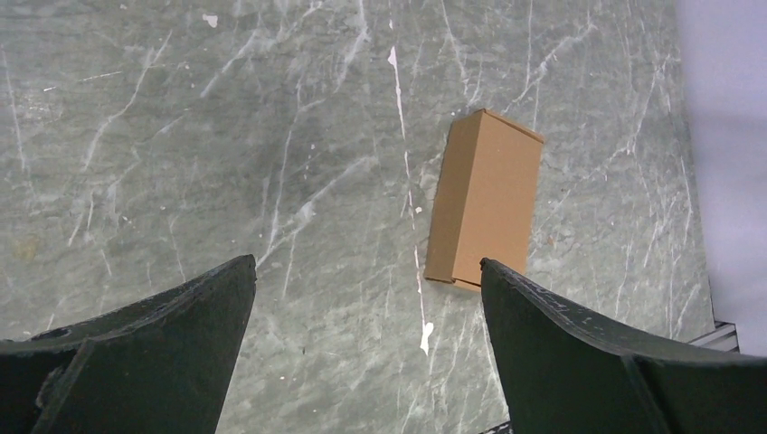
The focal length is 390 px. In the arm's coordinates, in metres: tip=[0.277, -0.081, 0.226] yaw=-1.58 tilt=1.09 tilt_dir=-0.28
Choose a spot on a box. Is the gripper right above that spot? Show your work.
Box: pixel (491, 163)
Going straight down, the gripper lands at: (261, 268)
Gap right in the picture ≈ 0.211 m
Gap up in the picture ≈ 0.110 m
Picture right, in the arm's axes = (cos(yaw), sin(yaw)) = (cos(-1.58), sin(-1.58)) = (-0.009, -1.000)
Picture up, in the arm's axes = (-sin(yaw), cos(yaw)) = (1.000, -0.009)
Move = gap right · picture right + gap up · picture up = 0.211 · (-0.009, -1.000) + 0.110 · (1.000, -0.009) = (0.108, -0.212) m
Target = tip + move = (0.277, -0.081) + (0.108, -0.212) = (0.385, -0.293) m
Distance to move = √(0.108² + (-0.212)²) = 0.238 m
Lined up (within 0.02 m)? 0.238 ≥ 0.02, so no
